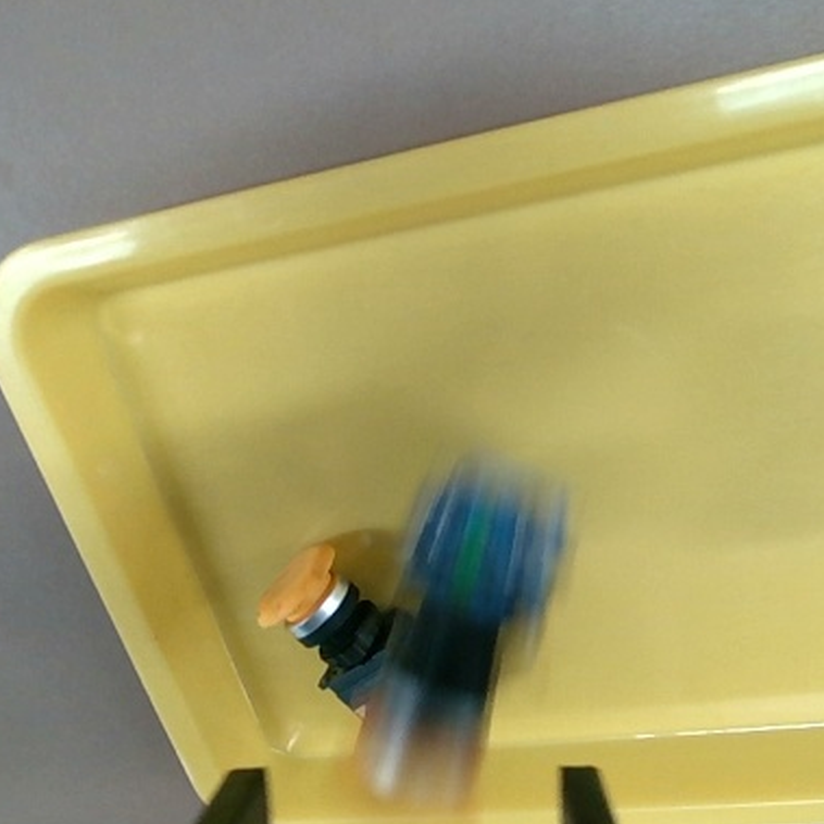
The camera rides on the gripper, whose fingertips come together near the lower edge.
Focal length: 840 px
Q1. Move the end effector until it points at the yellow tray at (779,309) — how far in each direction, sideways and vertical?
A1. Right: 0.108 m and up: 0.106 m.

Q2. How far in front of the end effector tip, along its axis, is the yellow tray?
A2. 0.107 m.

